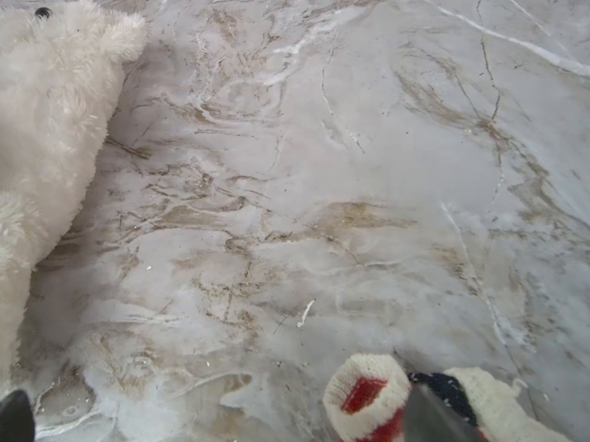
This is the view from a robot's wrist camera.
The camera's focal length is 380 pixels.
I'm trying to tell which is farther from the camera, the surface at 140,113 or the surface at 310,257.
The surface at 140,113.
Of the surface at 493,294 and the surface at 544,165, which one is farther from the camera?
The surface at 544,165.
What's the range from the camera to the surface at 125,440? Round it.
20 centimetres.
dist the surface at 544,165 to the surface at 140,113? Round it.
32 centimetres.
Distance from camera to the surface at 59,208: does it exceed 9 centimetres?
Yes.
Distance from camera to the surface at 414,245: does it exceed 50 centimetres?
No.
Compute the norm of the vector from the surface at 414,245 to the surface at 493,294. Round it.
5 centimetres.
